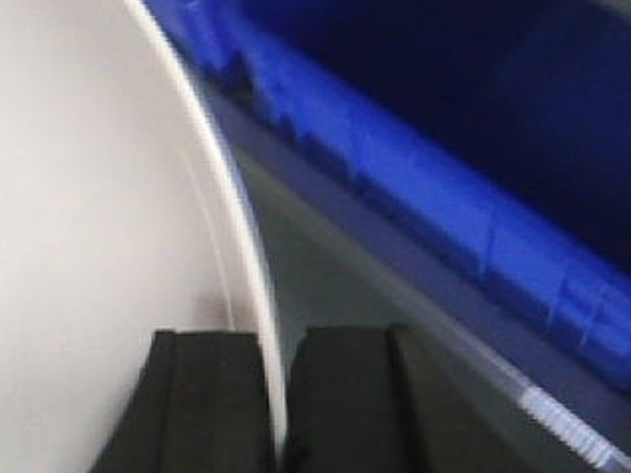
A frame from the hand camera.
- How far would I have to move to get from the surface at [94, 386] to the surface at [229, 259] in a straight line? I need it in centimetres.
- 3.9 centimeters
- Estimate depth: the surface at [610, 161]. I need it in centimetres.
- 81.4 centimeters
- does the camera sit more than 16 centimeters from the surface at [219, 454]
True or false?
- false
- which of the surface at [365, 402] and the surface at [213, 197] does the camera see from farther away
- the surface at [213, 197]
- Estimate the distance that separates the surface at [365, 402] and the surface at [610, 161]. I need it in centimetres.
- 75.0 centimeters
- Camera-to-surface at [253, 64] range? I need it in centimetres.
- 79.5 centimeters
